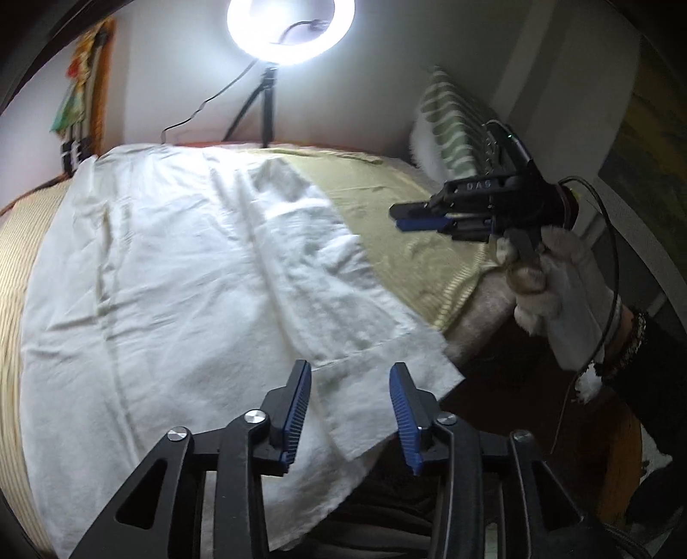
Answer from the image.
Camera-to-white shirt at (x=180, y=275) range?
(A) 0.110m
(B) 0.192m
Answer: (B)
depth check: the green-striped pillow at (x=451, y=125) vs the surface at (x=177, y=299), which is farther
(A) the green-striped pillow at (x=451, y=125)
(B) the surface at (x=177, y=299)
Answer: (A)
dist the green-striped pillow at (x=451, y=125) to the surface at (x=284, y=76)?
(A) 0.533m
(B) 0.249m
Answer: (A)
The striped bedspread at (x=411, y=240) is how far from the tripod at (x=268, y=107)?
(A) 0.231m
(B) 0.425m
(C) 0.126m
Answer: (B)
